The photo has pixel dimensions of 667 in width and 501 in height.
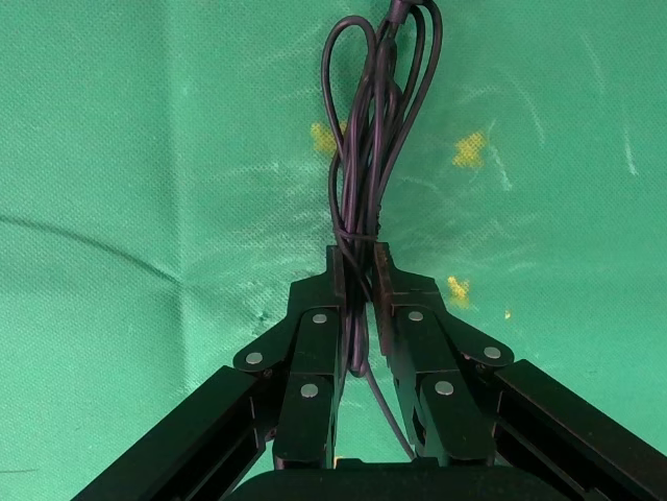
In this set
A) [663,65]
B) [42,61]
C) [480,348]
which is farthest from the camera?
[663,65]

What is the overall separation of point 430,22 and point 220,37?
2.96 inches

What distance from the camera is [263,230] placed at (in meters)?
0.174

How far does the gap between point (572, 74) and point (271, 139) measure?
0.391 feet

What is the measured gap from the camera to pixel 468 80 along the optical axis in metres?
0.171

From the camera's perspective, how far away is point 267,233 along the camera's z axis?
174mm

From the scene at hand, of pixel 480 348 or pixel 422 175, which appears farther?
pixel 422 175

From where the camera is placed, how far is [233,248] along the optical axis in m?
0.174

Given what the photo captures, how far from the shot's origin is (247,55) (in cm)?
15.7

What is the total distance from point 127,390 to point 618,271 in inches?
8.53

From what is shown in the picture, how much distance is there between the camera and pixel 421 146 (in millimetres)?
175

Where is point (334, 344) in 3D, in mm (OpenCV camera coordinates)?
(0, 21, 103)

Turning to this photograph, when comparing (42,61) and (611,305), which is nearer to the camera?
(42,61)

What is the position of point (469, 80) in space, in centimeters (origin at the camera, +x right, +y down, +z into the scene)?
(5.1, -6.4, 17.1)

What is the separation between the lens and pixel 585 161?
0.187 m

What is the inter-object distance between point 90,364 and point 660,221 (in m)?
0.247

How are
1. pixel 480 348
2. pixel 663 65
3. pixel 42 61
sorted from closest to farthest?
pixel 480 348 < pixel 42 61 < pixel 663 65

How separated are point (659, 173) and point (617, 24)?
0.211 feet

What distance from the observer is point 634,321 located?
0.210 metres

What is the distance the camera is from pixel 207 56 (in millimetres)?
156

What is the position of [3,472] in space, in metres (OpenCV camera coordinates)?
(-0.136, 0.091, 0.183)

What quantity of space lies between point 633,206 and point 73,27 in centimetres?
22.5
